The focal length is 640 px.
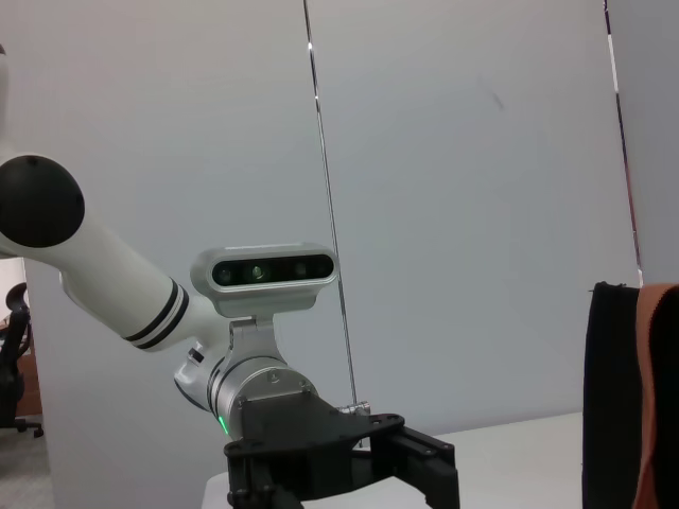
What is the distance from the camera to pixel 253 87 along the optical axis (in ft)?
2.686

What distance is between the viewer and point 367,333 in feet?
2.722

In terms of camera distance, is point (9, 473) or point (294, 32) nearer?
point (294, 32)

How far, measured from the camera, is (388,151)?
2.733 feet

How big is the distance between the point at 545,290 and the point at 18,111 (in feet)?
2.306

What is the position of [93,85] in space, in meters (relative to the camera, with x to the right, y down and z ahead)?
(-0.313, -0.212, 0.803)

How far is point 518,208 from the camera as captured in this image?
2.783ft

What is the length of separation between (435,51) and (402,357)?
15.80 inches

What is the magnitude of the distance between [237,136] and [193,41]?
0.129 meters

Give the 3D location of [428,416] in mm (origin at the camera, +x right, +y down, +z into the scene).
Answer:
(106, 209, 838)

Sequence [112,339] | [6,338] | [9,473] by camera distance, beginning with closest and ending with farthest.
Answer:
[112,339]
[9,473]
[6,338]

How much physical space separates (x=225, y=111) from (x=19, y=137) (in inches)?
9.86

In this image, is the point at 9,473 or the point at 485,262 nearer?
the point at 485,262

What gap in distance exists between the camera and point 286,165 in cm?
82.1

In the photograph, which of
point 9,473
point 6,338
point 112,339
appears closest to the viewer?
point 112,339

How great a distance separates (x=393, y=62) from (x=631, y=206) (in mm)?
370

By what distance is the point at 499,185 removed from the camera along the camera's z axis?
846 mm

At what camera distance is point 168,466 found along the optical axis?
803mm

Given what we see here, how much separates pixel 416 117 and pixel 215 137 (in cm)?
25.9

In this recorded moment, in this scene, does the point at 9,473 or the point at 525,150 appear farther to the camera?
the point at 9,473

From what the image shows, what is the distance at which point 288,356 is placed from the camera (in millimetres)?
821

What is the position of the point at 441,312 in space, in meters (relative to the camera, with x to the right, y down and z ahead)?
(0.124, 0.074, 0.838)

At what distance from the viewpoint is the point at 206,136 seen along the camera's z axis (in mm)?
813
